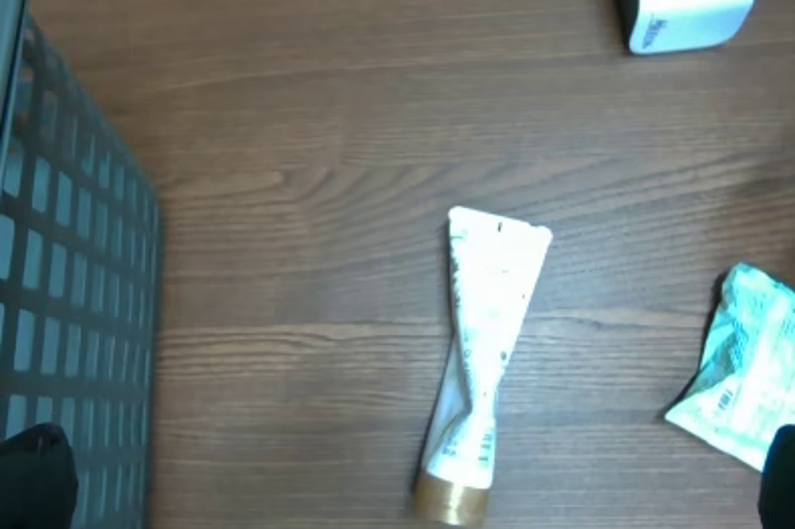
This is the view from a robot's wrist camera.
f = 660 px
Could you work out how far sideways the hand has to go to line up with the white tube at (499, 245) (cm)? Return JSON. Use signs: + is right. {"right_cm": 6.6}
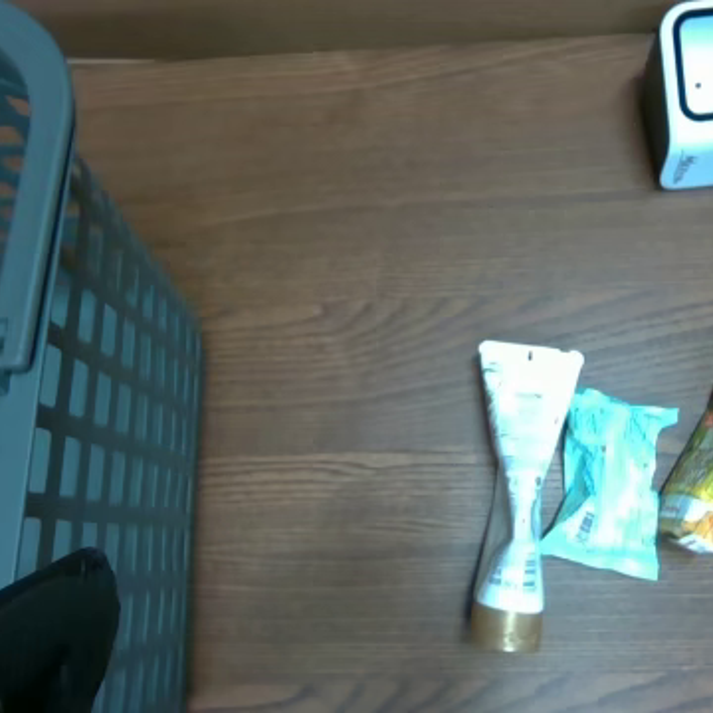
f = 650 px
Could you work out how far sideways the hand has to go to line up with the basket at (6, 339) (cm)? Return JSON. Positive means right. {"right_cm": -15.6}
